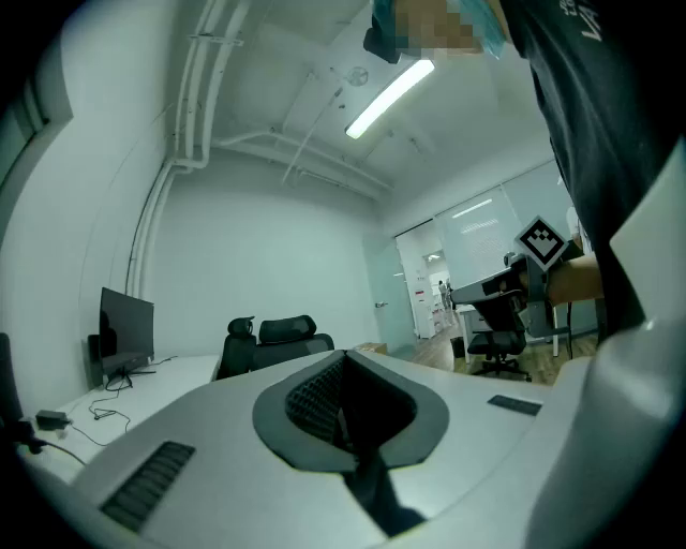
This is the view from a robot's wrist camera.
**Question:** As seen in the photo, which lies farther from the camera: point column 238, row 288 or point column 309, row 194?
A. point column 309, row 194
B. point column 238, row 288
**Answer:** A.

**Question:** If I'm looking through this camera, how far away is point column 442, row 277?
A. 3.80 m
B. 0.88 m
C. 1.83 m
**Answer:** A.

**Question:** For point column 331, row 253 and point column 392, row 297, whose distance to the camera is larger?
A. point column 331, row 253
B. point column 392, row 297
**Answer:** B.

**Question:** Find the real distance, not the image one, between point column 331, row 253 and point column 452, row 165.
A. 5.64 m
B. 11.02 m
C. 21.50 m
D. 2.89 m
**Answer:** D.

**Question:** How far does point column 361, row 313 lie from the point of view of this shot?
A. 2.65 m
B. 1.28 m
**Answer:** A.

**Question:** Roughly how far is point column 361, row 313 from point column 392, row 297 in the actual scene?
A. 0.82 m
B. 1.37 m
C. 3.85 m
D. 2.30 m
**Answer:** A.

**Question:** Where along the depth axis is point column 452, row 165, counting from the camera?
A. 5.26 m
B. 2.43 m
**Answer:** B.

